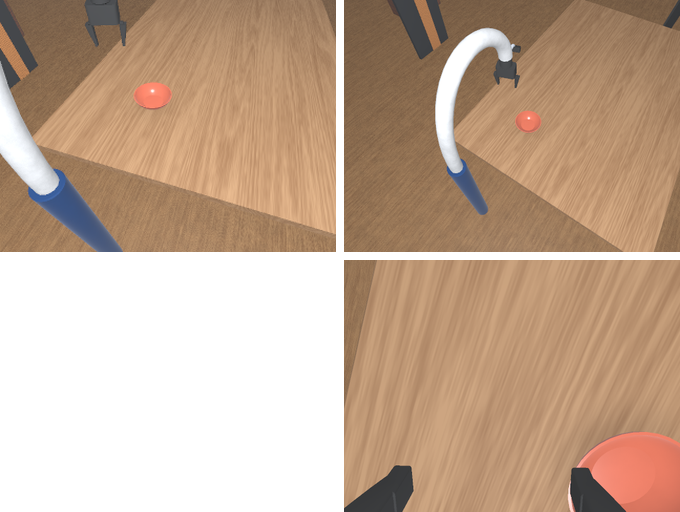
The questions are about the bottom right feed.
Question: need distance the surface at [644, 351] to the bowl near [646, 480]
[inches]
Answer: approx. 5.6 inches

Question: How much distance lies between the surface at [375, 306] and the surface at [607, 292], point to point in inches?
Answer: approx. 8.6 inches

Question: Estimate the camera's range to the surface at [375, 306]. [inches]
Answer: approx. 11.6 inches

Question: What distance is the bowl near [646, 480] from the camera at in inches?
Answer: approx. 13.2 inches

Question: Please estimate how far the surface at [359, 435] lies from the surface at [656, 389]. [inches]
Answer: approx. 12.3 inches

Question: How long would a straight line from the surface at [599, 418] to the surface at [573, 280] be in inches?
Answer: approx. 5.5 inches

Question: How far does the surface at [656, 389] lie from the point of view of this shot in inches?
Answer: approx. 12.3 inches

